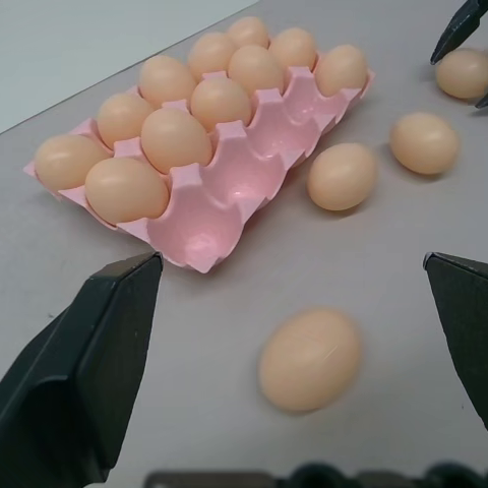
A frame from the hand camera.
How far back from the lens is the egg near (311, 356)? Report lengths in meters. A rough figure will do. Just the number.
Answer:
0.15
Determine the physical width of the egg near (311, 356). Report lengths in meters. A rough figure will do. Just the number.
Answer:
0.05
